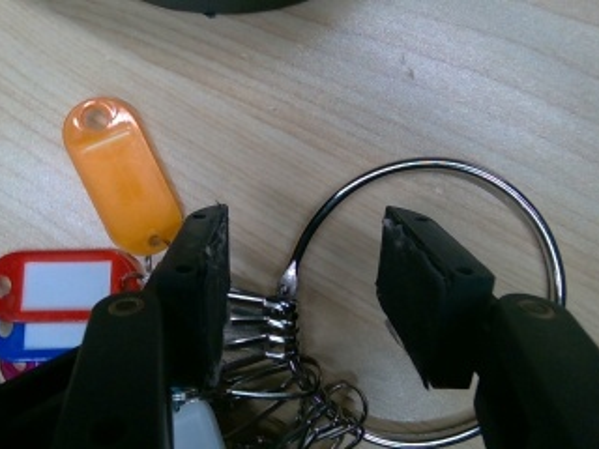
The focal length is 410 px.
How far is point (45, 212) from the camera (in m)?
0.12
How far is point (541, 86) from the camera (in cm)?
11.6
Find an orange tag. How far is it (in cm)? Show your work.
Location: (122, 176)
Edge pixels: (88, 193), (155, 159)
Size in pixels = √((155 − 88)² + (193 − 159)²) = 75 px
Actual size ≈ 2.1 cm
Depth = focal length × actual size ÷ size in pixels = 410 × 2.1 ÷ 75 = 11.5 cm
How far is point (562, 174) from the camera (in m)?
0.12
